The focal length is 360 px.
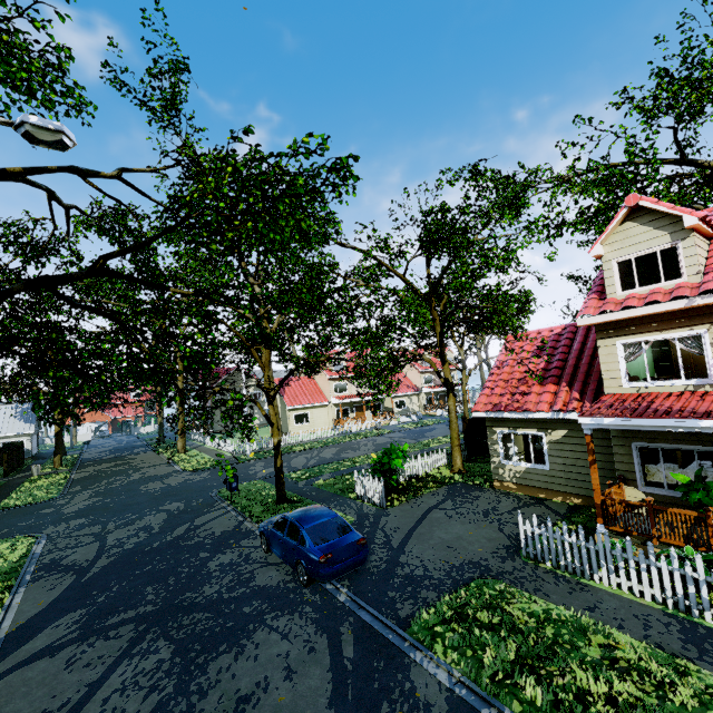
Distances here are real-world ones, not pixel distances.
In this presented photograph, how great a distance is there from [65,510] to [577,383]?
25.0m

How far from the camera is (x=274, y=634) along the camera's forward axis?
7.60 m

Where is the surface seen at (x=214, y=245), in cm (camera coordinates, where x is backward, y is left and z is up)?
(-671, 267, 209)

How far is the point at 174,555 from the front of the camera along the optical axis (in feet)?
39.3

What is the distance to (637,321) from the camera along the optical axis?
404 inches

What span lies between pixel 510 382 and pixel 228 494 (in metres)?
15.2

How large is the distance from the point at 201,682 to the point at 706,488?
11165 millimetres

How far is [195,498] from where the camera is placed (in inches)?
738

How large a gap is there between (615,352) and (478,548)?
7106 mm

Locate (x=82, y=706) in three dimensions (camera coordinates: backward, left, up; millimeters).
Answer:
(-6191, 4750, -6085)

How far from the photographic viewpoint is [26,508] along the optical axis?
1991 cm

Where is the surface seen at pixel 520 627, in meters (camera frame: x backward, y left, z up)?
(-7.00, -3.23, -5.33)

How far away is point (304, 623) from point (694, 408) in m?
10.2

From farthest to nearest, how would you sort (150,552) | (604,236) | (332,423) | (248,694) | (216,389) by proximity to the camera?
(332,423)
(216,389)
(150,552)
(604,236)
(248,694)

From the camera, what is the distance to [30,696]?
21.4 ft

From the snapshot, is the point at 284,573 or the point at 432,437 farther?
the point at 432,437

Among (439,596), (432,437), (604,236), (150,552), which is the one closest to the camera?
(439,596)

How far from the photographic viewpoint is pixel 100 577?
10.9 m

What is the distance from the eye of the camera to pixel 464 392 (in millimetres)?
30703

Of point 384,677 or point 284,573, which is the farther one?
point 284,573

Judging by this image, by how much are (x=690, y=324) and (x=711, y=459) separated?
8.18 m

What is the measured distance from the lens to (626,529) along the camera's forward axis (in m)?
9.14

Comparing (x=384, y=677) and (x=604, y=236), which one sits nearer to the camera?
(x=384, y=677)
